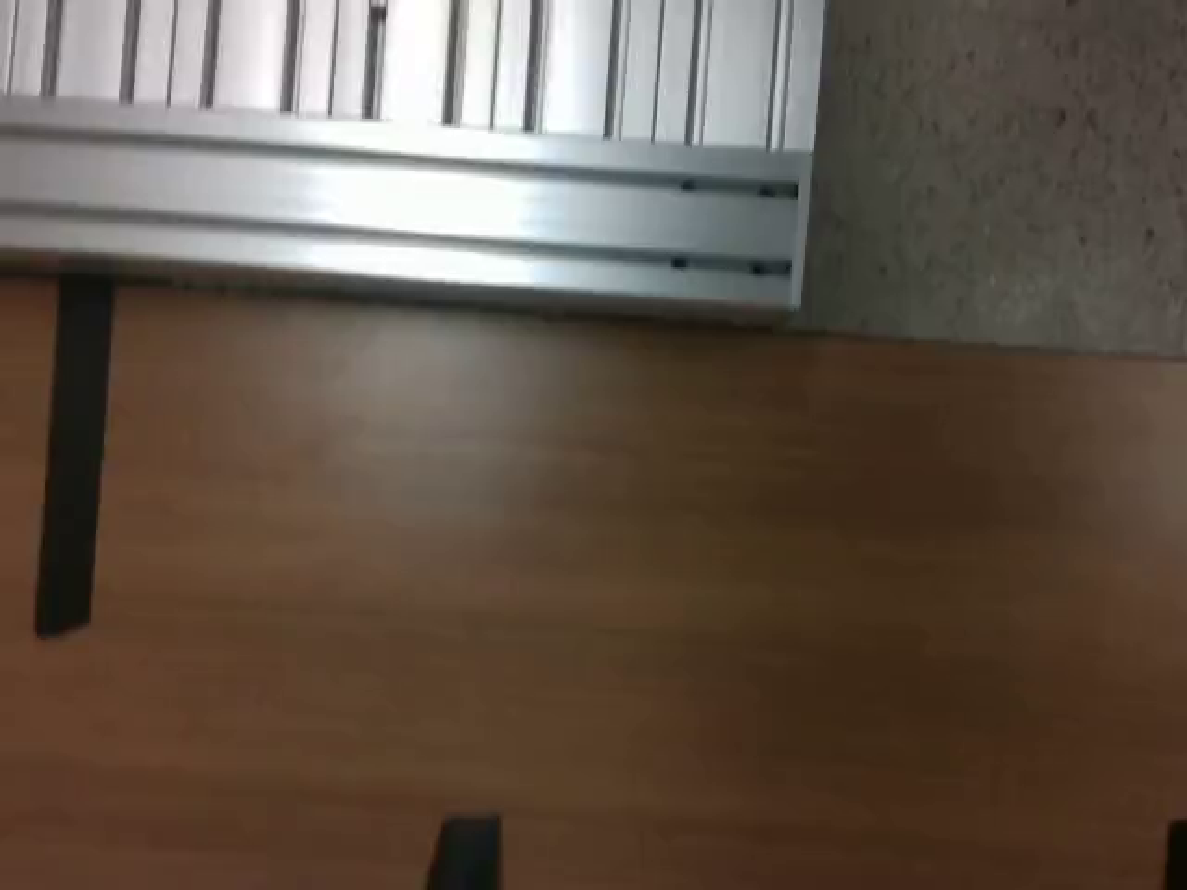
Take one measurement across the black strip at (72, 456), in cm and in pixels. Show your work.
Actual span: about 2.3 cm
Endpoints: (47, 455), (103, 459)
Apparent span = sqrt((103 - 47)^2 + (459 - 455)^2) = 56 px
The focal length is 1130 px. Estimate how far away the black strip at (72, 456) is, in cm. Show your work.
Depth = focal length * actual span / apparent span = 1130 * 2.3 / 56 = 46.4 cm
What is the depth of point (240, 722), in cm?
48.0
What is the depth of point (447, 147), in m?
0.419
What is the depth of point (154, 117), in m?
0.422
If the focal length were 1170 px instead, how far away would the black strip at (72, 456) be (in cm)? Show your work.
Depth = focal length * actual span / apparent span = 1170 * 2.3 / 56 = 48.1 cm
